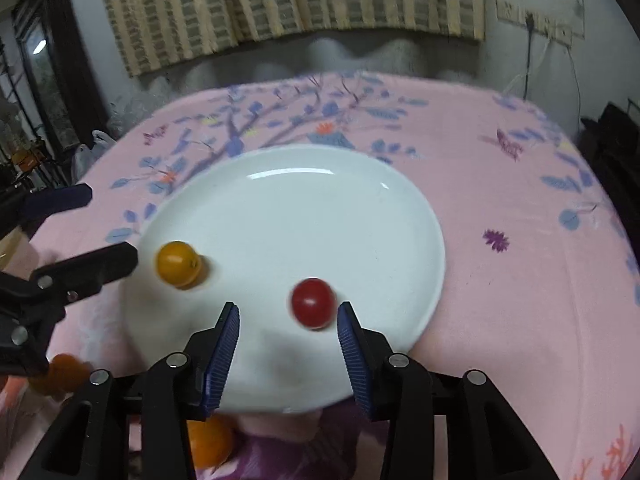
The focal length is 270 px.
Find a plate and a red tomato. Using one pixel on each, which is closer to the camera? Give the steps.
Plate: at (276, 217), depth ≈ 24.9 cm
Red tomato: at (313, 301), depth ≈ 16.0 cm
Depths: 16.0 < 24.9
Answer: red tomato
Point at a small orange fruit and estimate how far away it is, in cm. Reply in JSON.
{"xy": [212, 437], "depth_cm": 11.8}
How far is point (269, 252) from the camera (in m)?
0.225
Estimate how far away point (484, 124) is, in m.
0.306
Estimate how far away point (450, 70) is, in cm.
67.1
